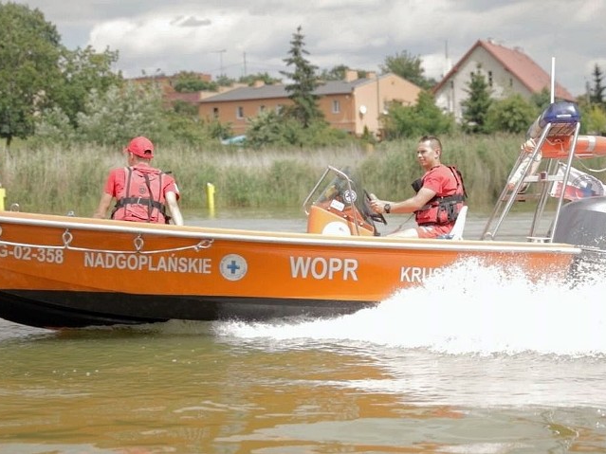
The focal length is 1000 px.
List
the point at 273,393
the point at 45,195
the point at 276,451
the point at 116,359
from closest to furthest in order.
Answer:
the point at 276,451
the point at 273,393
the point at 116,359
the point at 45,195

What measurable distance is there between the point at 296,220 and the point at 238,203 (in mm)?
5200

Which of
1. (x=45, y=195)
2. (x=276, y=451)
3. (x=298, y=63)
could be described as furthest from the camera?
(x=298, y=63)

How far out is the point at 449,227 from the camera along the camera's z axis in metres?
7.94

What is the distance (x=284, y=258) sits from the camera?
7318mm

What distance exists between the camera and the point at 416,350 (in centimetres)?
702

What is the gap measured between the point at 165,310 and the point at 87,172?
607 inches

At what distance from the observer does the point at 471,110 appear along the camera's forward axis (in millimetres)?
54115

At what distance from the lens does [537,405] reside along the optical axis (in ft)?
17.5

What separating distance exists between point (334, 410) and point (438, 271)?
2.31m

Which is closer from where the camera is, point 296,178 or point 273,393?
point 273,393

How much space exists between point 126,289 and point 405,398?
270cm

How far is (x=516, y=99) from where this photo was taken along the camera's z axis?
49628mm

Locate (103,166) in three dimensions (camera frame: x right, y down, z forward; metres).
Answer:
(-4.48, -1.36, 22.62)

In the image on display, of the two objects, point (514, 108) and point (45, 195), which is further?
point (514, 108)

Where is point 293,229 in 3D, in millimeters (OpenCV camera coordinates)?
(-152, 46, 16128)

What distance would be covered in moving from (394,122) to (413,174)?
34.8 metres

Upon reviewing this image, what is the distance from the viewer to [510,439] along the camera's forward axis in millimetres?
4672

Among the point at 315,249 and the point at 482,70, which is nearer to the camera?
the point at 315,249

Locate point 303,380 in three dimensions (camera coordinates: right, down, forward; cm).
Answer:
(0, 94, 612)

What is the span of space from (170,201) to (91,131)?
98.8 ft

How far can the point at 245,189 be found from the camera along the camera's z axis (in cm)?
2388

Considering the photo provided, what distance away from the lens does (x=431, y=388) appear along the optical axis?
229 inches
